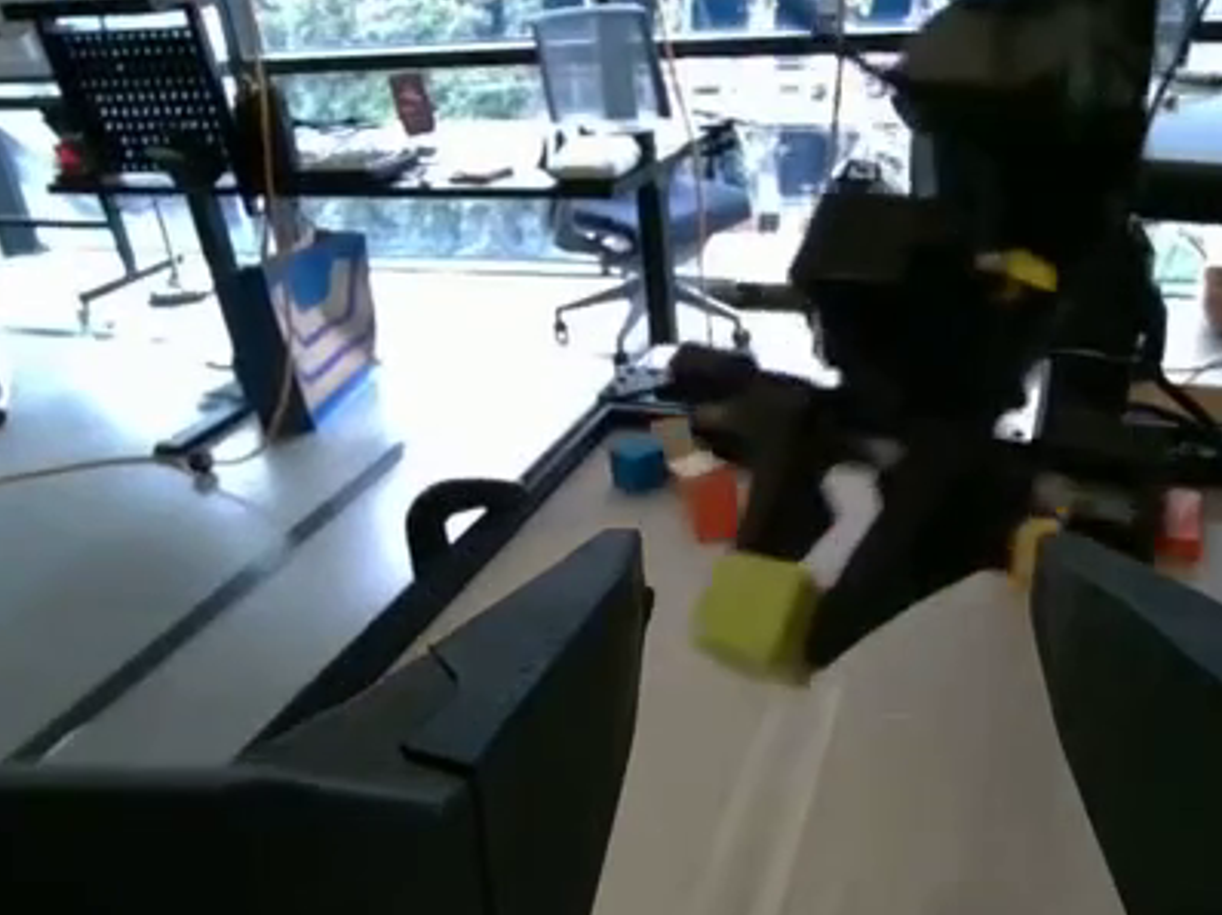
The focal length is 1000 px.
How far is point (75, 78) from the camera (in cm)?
228.3
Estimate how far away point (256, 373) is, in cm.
295.1
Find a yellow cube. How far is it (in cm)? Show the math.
Location: (756, 603)
Opposite edges: (747, 672), (763, 557)
Size in the image = sqrt((763 - 747)^2 + (672 - 557)^2) = 116 px
True size: about 3.5 cm
Depth = focal length * true size / size in the image = 1000 * 3.5 / 116 = 30.2 cm
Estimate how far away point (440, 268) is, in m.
3.806
